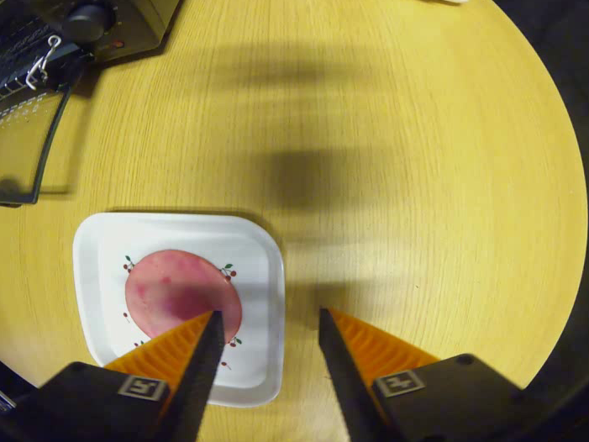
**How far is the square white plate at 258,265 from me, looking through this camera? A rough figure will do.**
Approximately 16cm.

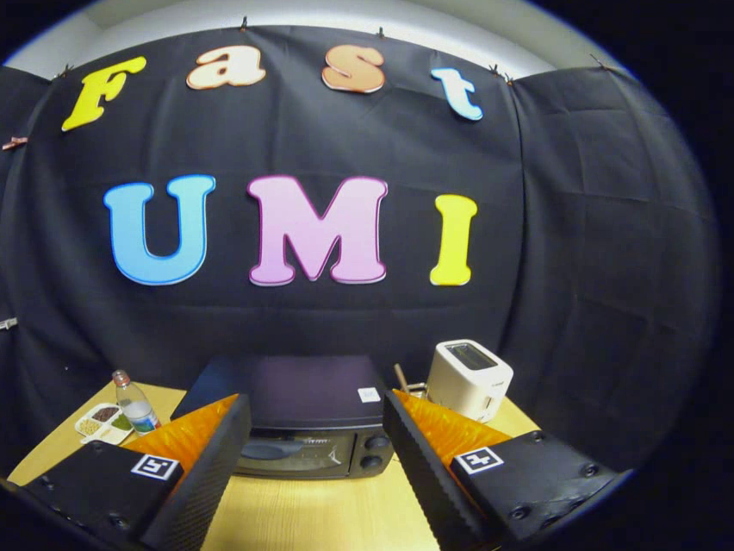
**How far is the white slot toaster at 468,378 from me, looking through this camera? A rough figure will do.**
Approximately 53cm.

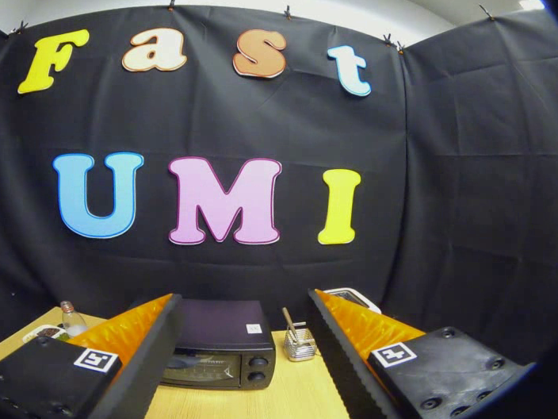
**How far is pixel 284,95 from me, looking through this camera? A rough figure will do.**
Approximately 87cm.

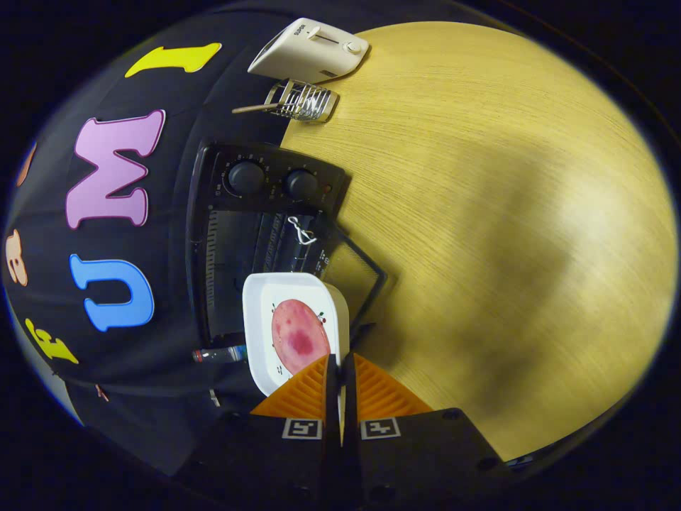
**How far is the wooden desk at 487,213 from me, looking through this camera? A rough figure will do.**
Approximately 17cm.

